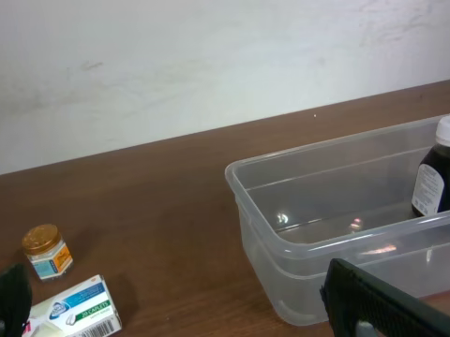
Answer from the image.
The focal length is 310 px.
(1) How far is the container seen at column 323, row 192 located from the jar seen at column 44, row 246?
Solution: 305 mm
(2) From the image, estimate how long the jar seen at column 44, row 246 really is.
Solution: 59 mm
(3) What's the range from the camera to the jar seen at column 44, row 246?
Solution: 314 mm
